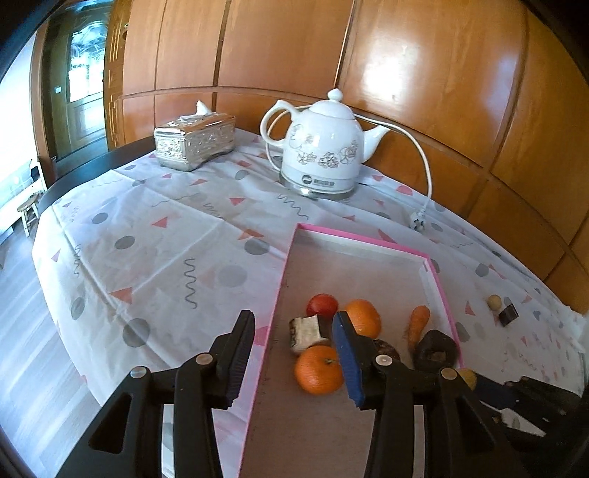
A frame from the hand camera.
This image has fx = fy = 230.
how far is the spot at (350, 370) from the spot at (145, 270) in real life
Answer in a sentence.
It comes to 235 millimetres.
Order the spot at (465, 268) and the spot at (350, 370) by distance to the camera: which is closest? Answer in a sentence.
The spot at (350, 370) is closer.
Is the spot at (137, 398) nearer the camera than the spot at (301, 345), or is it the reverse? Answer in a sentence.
The nearer one is the spot at (137, 398).
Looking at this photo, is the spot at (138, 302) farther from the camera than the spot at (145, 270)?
no
